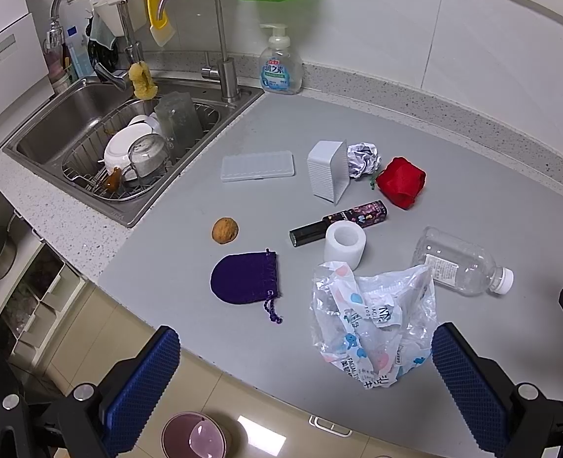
pixel x=127, y=117 distance from viewpoint	65.4 cm.
which farther pixel x=352, y=76 or pixel x=296, y=374	Pixel x=352, y=76.
sensor-to-pixel x=247, y=283 distance	33.1 cm.
pixel x=241, y=449 z distance from camera	85.5 cm.
